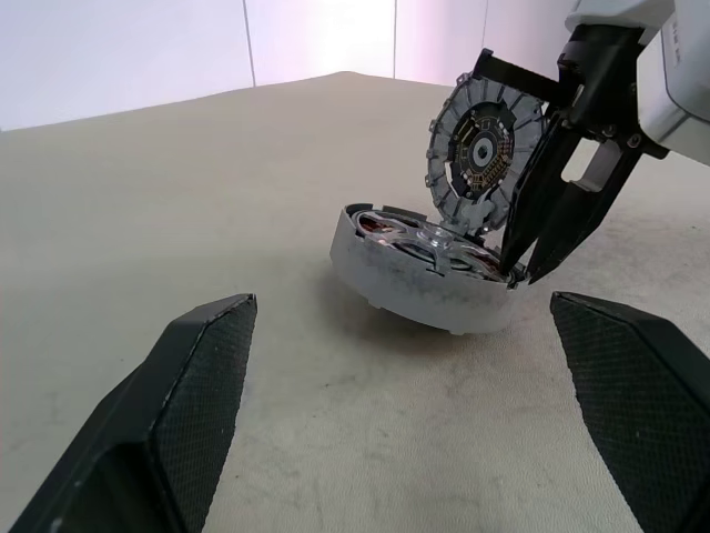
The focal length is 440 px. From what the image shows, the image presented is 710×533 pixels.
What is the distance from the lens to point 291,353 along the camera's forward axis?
198 millimetres

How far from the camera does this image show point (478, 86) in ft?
0.66

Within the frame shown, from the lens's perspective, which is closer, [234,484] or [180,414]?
[180,414]

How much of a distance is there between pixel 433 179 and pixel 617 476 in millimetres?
188

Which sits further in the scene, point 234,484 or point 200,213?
point 200,213

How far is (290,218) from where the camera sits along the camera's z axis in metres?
0.31

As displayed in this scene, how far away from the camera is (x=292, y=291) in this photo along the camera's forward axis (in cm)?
23.7

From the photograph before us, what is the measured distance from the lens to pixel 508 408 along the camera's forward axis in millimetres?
172

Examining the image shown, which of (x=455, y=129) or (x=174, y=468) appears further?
(x=455, y=129)

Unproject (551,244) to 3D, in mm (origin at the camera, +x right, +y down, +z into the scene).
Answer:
(88, -12, 197)

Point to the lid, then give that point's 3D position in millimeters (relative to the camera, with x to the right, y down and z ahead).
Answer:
[479,150], at (61, -59, 215)

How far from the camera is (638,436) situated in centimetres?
7.1

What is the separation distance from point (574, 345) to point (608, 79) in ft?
0.42

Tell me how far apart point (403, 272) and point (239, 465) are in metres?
0.10

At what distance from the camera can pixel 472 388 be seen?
0.593ft

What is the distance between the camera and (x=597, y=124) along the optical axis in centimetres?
17.8

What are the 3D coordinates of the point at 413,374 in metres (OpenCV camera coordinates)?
(0.024, 0.045, 0.187)

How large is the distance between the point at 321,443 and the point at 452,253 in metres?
0.10

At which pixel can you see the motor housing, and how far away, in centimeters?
(416, 291), 18.7 centimeters
